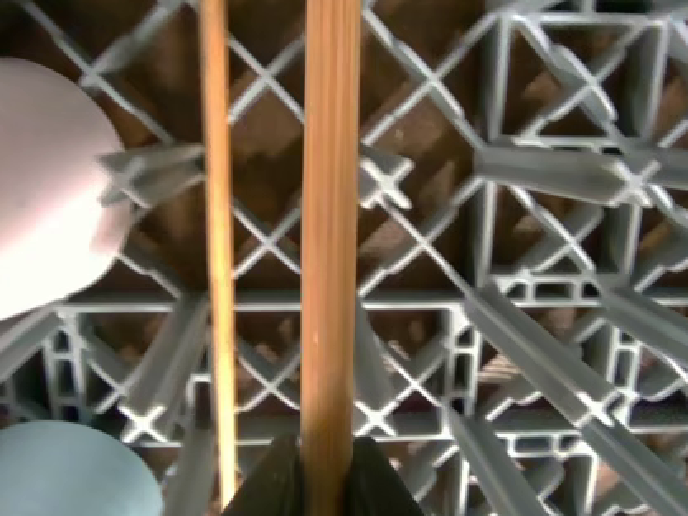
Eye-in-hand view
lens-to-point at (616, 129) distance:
19.0 cm
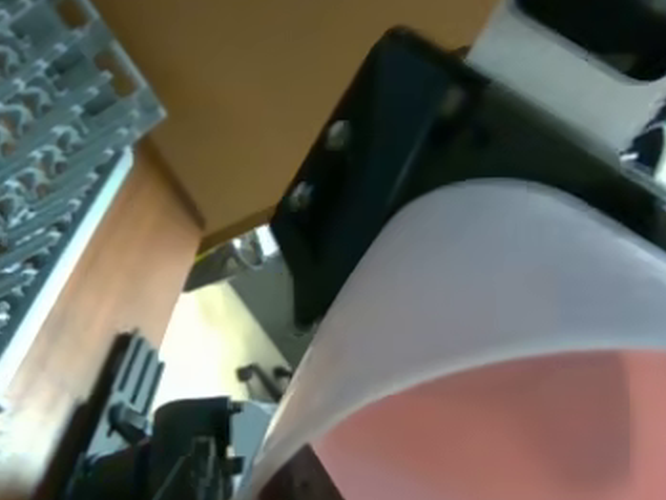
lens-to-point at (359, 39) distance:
79.3 cm
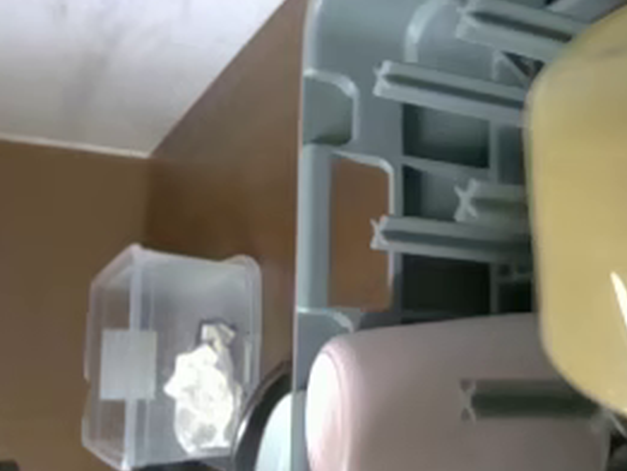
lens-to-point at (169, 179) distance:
110.3 cm
